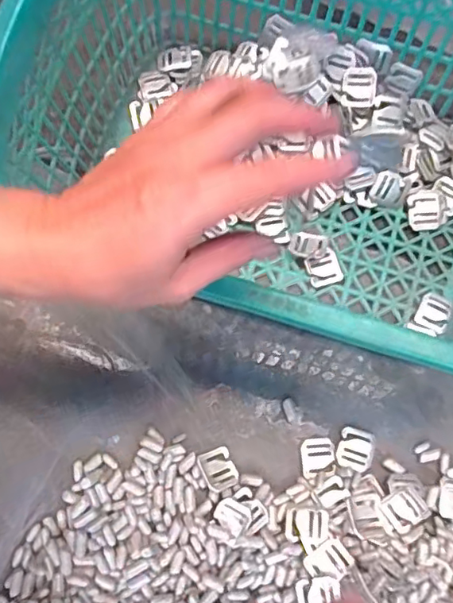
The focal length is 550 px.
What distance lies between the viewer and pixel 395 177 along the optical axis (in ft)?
1.736

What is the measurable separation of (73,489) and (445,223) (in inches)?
16.55

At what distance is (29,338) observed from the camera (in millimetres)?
493

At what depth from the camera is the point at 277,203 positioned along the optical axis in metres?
0.527

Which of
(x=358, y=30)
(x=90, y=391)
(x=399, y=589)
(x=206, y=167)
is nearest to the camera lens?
(x=206, y=167)

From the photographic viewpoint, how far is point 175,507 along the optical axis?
44.8cm

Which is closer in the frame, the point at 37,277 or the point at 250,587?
the point at 37,277

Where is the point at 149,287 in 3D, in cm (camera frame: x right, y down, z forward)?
(-3.5, -0.6, 25.2)

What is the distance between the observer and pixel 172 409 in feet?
1.551

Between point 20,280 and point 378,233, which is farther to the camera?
point 378,233

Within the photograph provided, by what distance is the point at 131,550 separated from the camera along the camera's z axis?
0.426 meters

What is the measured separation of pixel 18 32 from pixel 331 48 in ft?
0.888

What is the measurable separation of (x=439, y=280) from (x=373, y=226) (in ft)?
0.266

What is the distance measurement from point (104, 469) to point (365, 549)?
227mm

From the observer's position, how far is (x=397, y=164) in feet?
1.758

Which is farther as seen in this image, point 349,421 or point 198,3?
point 198,3

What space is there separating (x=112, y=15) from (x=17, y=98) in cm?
15.1

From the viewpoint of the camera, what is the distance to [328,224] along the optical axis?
1.747ft

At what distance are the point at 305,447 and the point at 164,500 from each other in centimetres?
13.0

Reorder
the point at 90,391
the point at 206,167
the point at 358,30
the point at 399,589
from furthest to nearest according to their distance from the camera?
the point at 358,30
the point at 90,391
the point at 399,589
the point at 206,167

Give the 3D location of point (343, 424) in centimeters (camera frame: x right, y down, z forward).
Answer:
(10.5, 11.1, 48.1)

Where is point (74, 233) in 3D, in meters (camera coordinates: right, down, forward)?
(-0.068, -0.030, 0.247)

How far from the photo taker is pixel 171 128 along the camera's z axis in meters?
0.251
